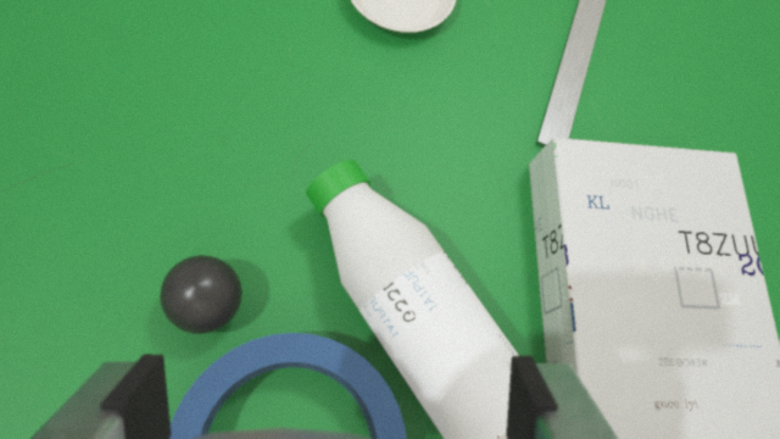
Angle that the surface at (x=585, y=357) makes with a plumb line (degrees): 90°
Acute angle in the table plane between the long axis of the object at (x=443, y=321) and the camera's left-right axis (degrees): 55°
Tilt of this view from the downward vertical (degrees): 22°
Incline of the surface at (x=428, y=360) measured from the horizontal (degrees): 41°
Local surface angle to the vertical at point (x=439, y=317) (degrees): 84°
